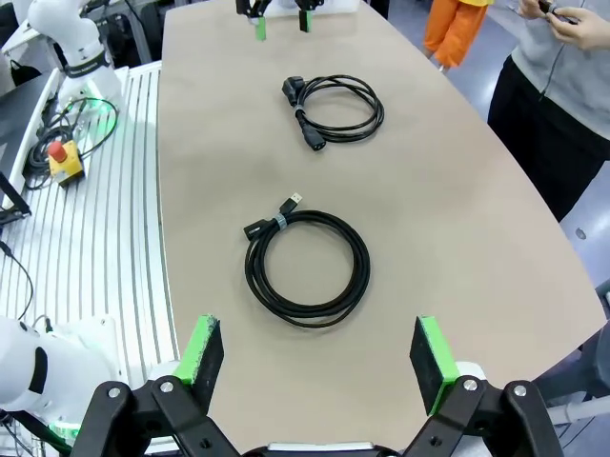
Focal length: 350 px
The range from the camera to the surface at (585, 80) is 49.4 centimetres.
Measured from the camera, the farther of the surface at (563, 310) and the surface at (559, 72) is the surface at (559, 72).
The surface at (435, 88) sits 63.9 centimetres from the camera.
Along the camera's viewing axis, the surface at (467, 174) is 51.5 centimetres out.
